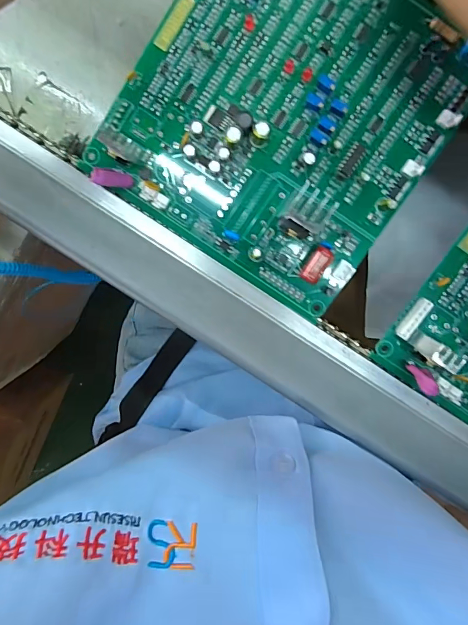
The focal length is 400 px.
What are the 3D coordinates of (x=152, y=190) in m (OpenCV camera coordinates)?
(-0.050, -0.075, 0.233)

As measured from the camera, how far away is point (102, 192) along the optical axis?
23.3cm

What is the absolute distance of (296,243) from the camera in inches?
9.57

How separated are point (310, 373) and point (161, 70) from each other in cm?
20.4

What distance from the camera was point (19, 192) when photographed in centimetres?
22.5

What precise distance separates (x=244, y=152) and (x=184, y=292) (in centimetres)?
9.2

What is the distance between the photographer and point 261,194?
237 mm

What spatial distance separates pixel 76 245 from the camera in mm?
233

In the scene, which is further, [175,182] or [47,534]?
[175,182]

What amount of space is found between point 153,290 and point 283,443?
0.12 meters

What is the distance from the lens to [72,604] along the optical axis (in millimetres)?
147

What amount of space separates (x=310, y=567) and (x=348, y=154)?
212 millimetres

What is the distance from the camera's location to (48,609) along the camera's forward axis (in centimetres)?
14.2

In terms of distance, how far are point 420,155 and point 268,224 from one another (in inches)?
3.84

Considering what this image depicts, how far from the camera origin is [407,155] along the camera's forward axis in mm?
231

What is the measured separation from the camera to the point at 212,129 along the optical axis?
22.8 cm

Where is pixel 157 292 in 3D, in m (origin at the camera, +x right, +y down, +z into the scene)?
(-0.047, -0.013, 0.239)

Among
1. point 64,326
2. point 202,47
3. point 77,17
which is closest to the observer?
point 202,47

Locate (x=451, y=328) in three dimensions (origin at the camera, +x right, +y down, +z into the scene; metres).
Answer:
(0.136, 0.009, 0.256)

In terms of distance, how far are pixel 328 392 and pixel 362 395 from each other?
20mm

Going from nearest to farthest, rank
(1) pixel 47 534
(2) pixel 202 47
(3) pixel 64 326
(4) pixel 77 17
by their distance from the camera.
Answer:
(1) pixel 47 534, (2) pixel 202 47, (4) pixel 77 17, (3) pixel 64 326

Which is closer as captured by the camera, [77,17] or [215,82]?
[215,82]

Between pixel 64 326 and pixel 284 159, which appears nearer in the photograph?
pixel 284 159
